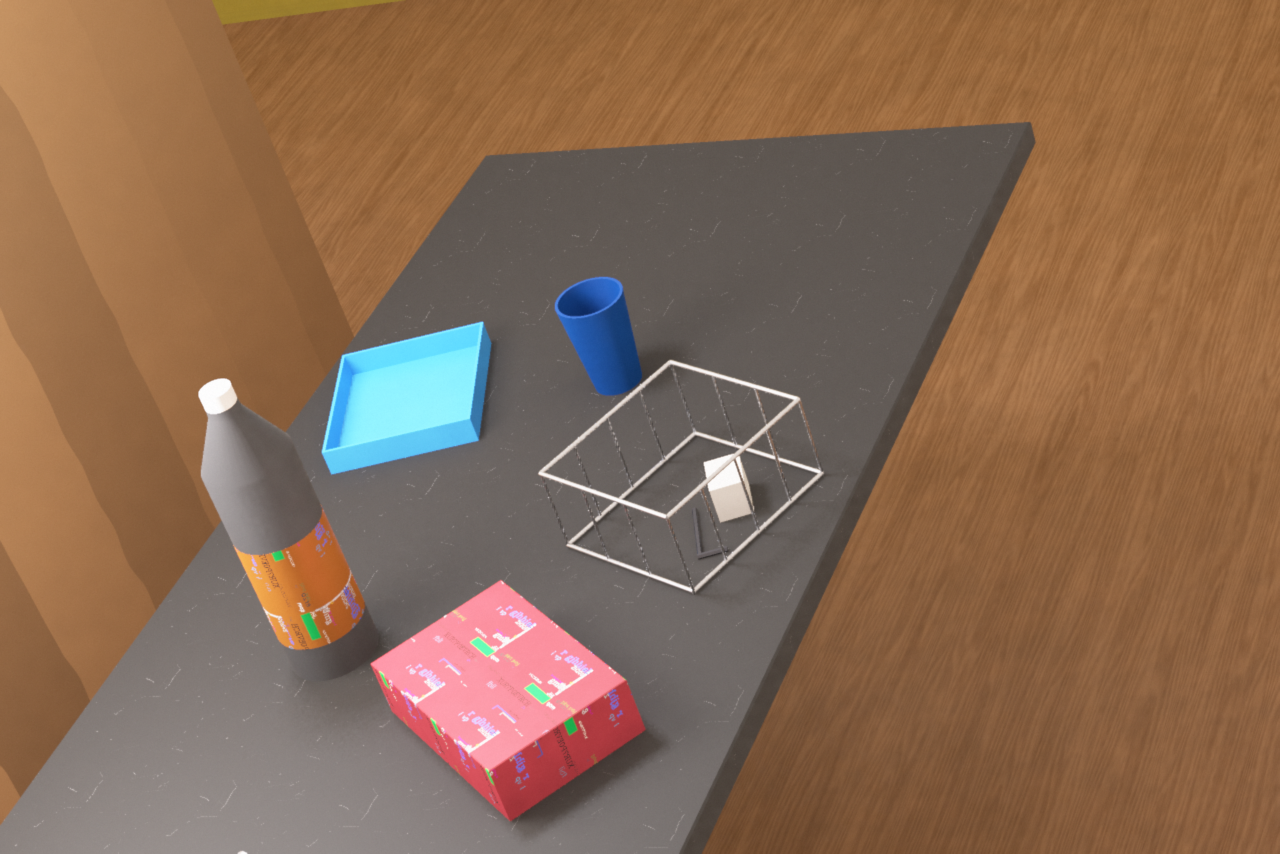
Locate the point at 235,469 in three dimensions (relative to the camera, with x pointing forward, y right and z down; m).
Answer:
(2.460, -0.361, 0.038)

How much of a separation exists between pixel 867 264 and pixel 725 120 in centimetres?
196.1

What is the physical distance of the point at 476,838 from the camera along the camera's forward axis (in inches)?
92.32

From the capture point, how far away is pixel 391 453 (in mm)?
2860

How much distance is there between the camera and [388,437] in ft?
9.346

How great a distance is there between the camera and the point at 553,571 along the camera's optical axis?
2624 mm

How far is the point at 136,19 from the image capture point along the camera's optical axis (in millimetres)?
3246

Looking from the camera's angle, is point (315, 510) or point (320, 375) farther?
point (320, 375)

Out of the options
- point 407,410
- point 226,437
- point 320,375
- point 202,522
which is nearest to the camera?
point 226,437

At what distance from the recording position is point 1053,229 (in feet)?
13.890

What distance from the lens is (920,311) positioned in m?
2.802

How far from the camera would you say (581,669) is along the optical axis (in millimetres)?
2392

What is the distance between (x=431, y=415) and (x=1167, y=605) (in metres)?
1.062

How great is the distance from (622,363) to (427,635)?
1.462ft

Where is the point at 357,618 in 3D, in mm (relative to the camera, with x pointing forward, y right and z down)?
(2579, -264, 179)

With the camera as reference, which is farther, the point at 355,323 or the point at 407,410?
the point at 355,323

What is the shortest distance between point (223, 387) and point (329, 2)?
3374mm
